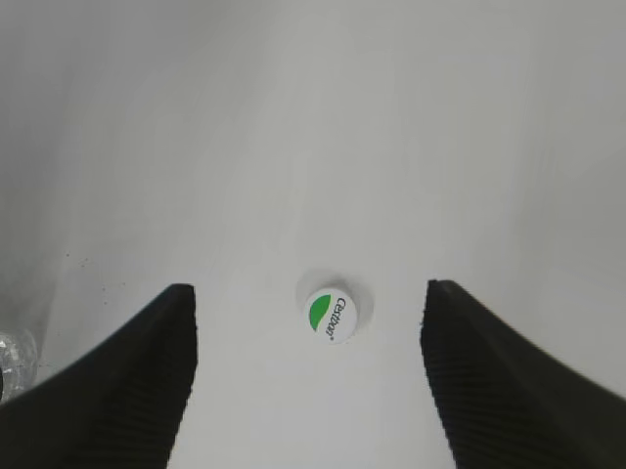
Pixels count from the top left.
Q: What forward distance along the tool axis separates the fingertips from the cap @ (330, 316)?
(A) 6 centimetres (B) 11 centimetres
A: (B)
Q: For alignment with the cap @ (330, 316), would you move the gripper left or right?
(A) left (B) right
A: (B)
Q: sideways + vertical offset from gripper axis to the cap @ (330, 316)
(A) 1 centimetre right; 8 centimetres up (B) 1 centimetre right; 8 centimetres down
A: (B)
